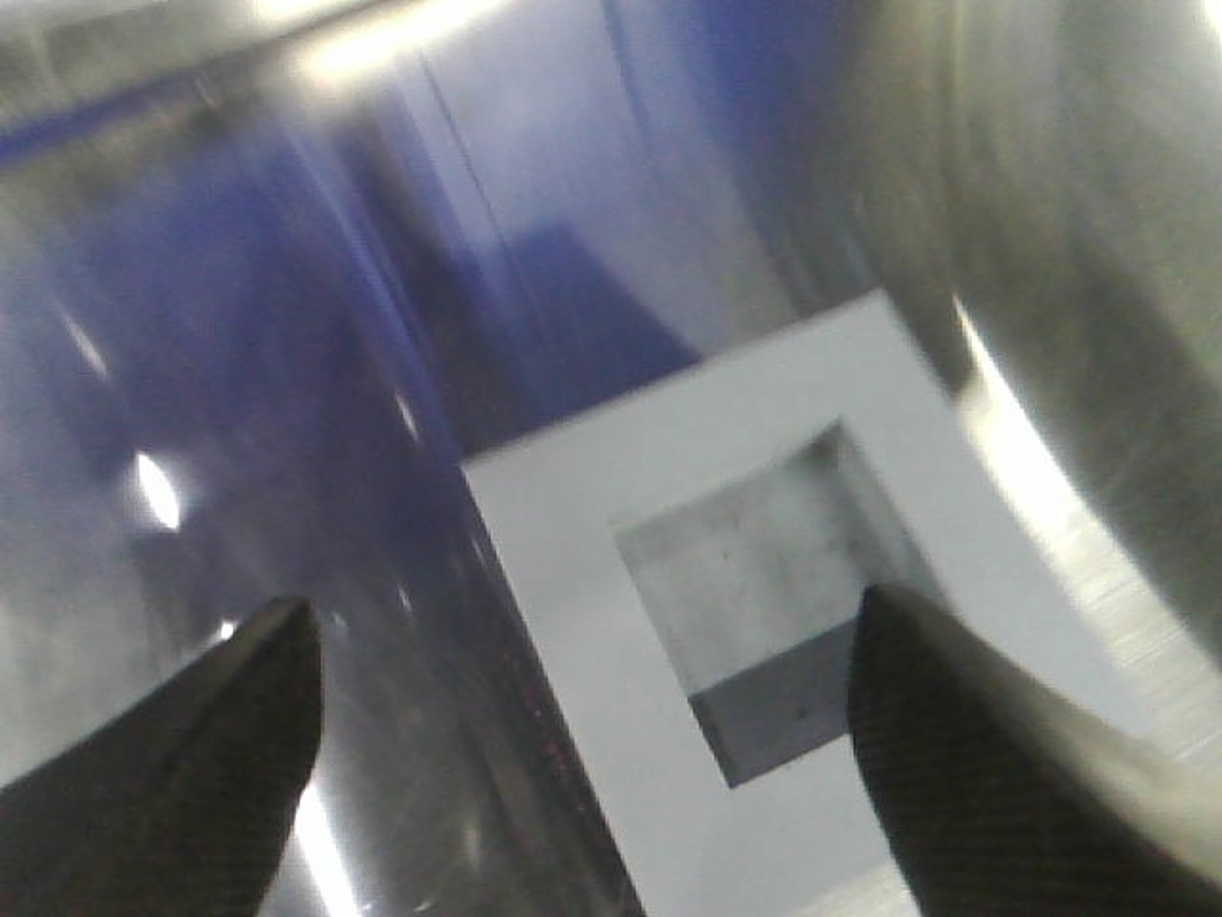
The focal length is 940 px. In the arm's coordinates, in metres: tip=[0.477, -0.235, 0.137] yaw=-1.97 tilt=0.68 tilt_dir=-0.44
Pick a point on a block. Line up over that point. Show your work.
Block: pixel (571, 575)
Where the gripper would land: (578, 674)
Offset right in the picture: about -0.001 m
Offset up in the picture: about 0.017 m
Picture right, in the arm's axes = (cos(yaw), sin(yaw)) = (cos(-1.97), sin(-1.97)) = (-0.389, -0.921)
Picture up, in the arm's axes = (-sin(yaw), cos(yaw)) = (0.921, -0.389)
Move = offset right * picture right + offset up * picture up = -0.001 * (-0.389, -0.921) + 0.017 * (0.921, -0.389) = (0.016, -0.006) m
New position = tip + move = (0.477, -0.235) + (0.016, -0.006) = (0.493, -0.241) m
Length of the move = sqrt(0.016^2 + (-0.006)^2) = 0.017 m
Lined up before the move (within 0.02 m)? 0.017 < 0.02, so yes
